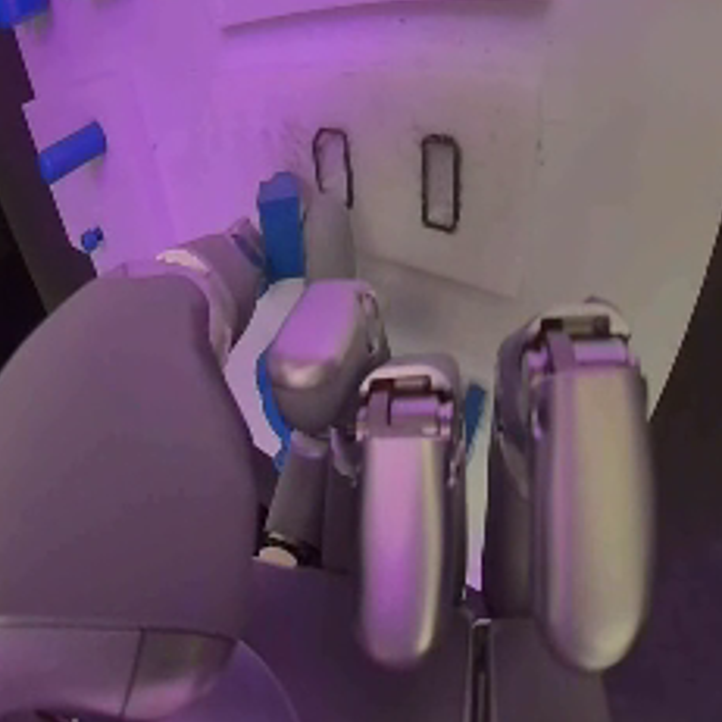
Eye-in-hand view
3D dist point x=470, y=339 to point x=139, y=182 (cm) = 18.0
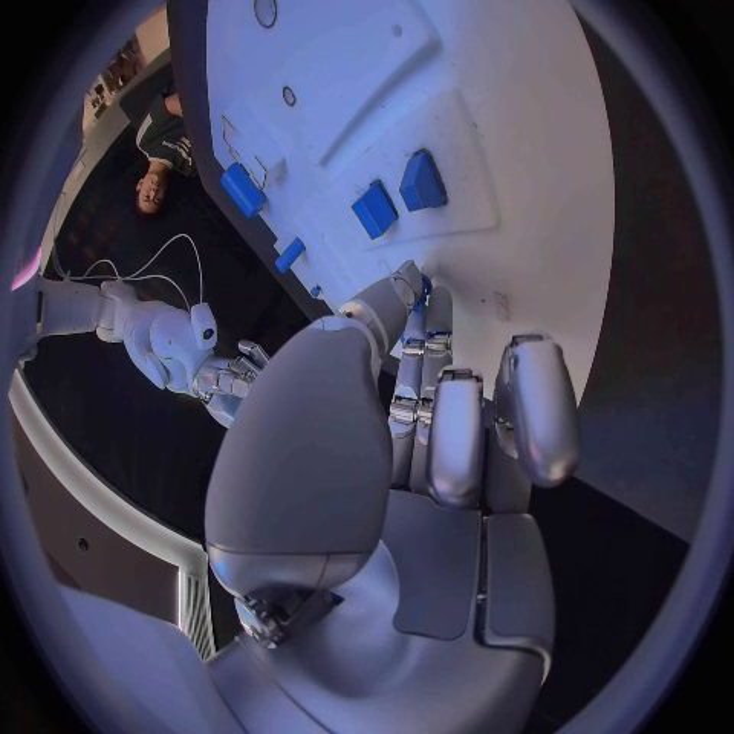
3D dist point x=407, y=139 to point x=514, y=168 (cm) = 5.2
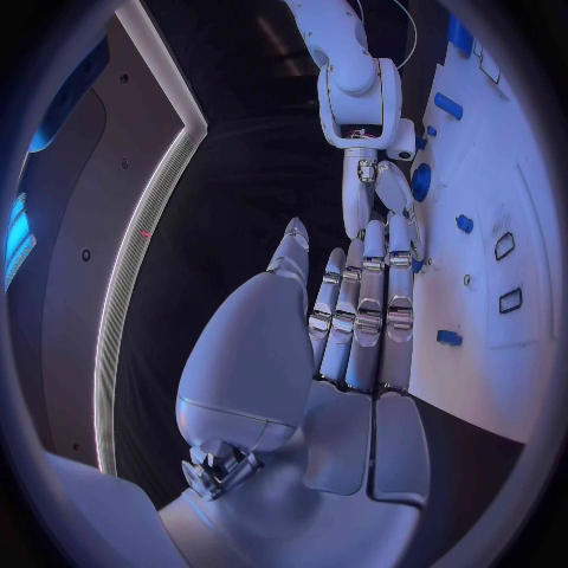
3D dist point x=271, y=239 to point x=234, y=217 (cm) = 22.7
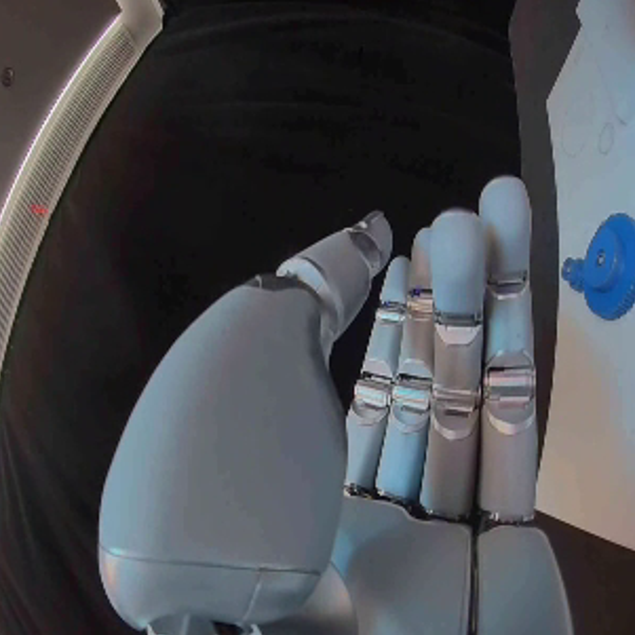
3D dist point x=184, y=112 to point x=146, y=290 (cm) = 46.6
